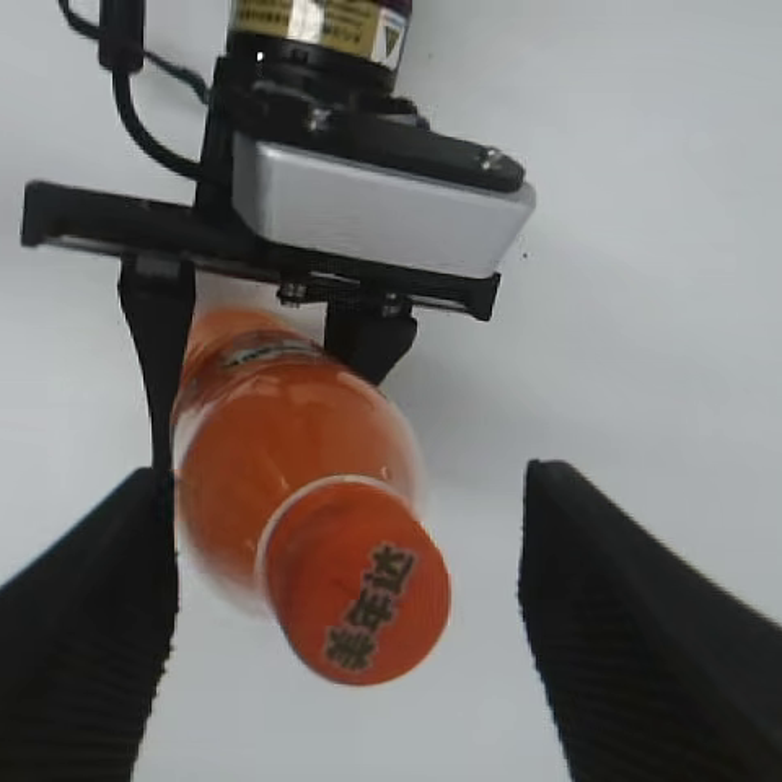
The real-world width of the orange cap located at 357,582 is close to three centimetres.
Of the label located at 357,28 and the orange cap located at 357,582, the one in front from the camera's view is the orange cap.
